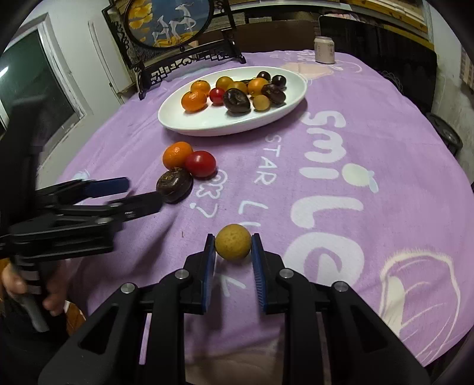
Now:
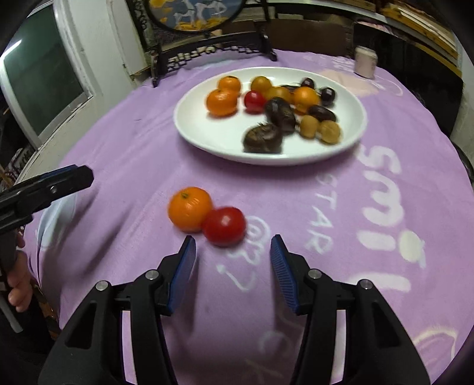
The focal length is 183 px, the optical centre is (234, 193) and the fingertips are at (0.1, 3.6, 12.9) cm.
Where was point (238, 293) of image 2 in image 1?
[205, 219]
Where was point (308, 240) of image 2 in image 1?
[257, 177]
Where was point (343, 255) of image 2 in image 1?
[287, 185]
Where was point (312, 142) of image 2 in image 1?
[264, 113]
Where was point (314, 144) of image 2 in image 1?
[263, 113]
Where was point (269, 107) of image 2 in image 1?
[226, 96]
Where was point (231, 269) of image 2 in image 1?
[200, 204]
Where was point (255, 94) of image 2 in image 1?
[218, 90]
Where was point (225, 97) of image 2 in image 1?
[196, 96]
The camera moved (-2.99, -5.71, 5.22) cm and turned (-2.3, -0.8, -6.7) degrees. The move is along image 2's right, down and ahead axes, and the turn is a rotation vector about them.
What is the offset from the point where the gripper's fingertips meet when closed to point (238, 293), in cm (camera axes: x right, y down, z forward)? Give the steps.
Match in image 1: (205, 219)
Lens distortion: too large to triangulate
Estimated depth ~ 11.7 cm
Right of the camera ~ 0.2 cm
Down from the camera ~ 7.1 cm
Offset = (right, down, depth) - fingertips = (0.2, 7.1, 11.7) - (0.1, 3.6, 12.9) = (0.1, 3.5, -1.2) cm
Between the fingers? no
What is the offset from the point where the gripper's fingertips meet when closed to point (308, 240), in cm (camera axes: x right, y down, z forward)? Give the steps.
Match in image 1: (257, 177)
Lens distortion: small
With the camera's turn undone = (257, 177) rotated by (2.3, 0.8, 6.7) degrees = (262, 173)
Parallax in y = 173 - 240 = -67 px
Pixels from centre = 173 - 193 = -20 px
Depth = (focal length * move down - pixels from centre * move ahead) / parallax = (183 * (-5.71) - (-20) * 5.22) / (-67) = (-1044.93 - (-104.4)) / (-67) = -940.53 / (-67) = 14.0 cm
Right of the camera ~ 6.1 cm
Down from the camera ~ 3.9 cm
Offset = (right, down, depth) - fingertips = (6.1, 3.9, 14.0) - (0.1, 3.6, 12.9) = (6.0, 0.3, 1.1) cm
Between the fingers? no
